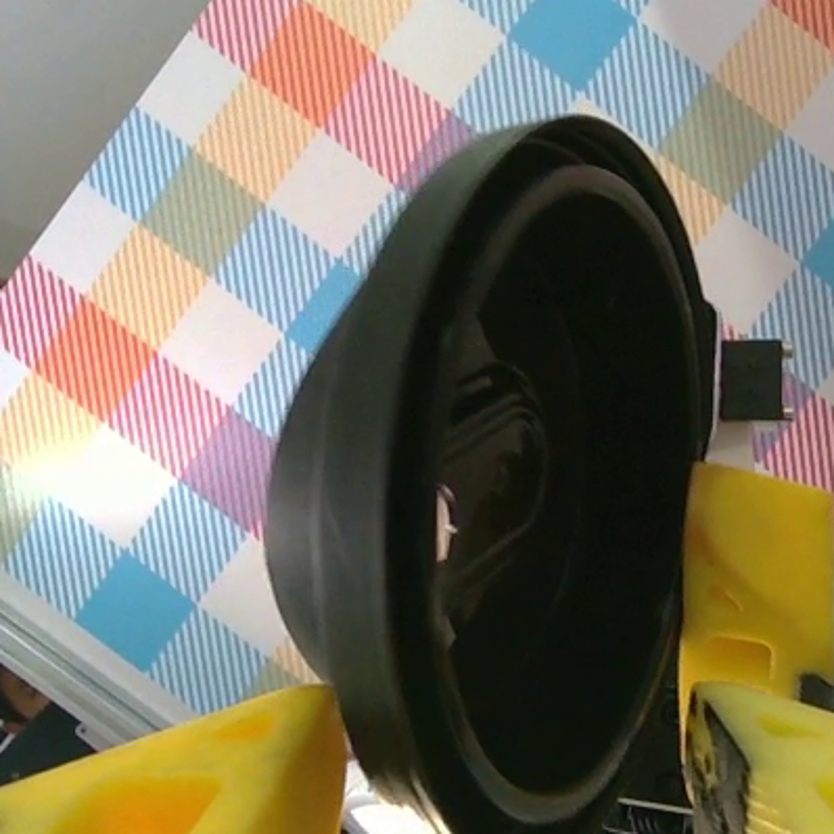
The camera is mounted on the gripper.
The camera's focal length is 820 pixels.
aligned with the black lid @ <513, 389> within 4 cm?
yes
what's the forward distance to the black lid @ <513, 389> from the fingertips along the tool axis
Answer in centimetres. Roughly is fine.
4
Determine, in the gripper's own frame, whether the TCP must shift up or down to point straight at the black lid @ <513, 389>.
up
